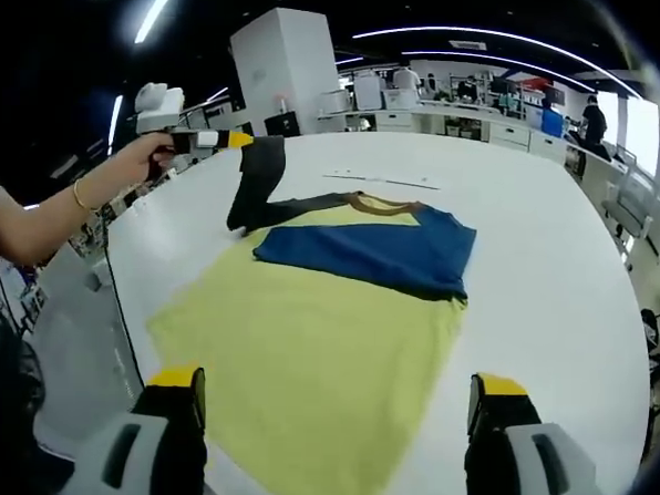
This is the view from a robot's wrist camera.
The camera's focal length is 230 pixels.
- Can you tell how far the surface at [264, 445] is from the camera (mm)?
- 135 millimeters
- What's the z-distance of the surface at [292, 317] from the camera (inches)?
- 10 inches
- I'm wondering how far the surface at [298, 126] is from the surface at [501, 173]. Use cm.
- 257 centimeters
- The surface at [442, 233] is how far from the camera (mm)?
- 310 millimeters
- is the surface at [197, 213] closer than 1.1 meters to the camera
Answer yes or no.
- yes
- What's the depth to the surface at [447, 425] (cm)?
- 12 centimeters
